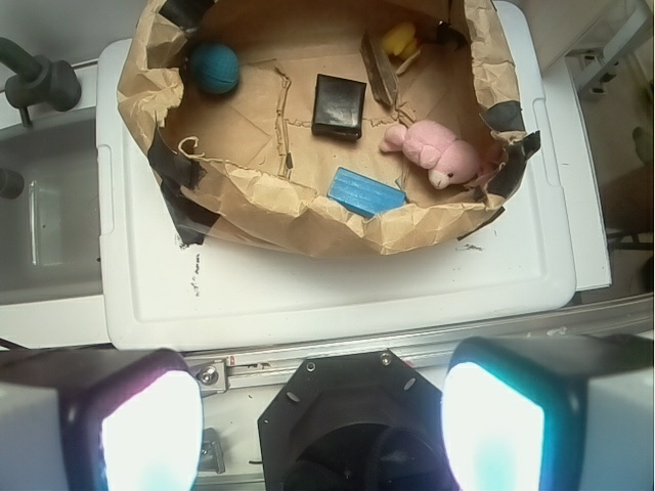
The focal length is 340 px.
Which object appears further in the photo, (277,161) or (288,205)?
(277,161)

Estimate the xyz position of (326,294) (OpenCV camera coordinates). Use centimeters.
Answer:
(1.4, 3.9, 30.0)

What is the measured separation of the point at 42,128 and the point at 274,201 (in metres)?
0.33

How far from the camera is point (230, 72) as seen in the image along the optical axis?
0.28 m

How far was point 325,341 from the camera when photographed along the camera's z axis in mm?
300

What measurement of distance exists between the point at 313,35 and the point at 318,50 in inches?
0.55

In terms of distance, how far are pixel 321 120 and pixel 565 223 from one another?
0.801 feet

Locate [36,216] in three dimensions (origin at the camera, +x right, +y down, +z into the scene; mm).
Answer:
(-291, -36, 337)

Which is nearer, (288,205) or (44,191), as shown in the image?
(288,205)

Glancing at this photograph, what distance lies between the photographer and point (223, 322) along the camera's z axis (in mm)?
300

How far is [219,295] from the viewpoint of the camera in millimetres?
302

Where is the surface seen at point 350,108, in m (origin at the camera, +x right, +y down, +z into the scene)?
(0.033, -0.120, 0.284)

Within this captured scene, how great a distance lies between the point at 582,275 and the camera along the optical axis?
300 millimetres

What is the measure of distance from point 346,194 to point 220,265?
128 mm

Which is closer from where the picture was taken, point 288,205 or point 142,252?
point 288,205

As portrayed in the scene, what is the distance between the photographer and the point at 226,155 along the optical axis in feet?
0.99

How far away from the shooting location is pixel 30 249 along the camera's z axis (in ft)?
1.10

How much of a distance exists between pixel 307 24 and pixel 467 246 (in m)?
0.25

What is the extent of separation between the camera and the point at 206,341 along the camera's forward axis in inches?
11.78

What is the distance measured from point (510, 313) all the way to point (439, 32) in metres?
0.26

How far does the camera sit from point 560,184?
305 mm
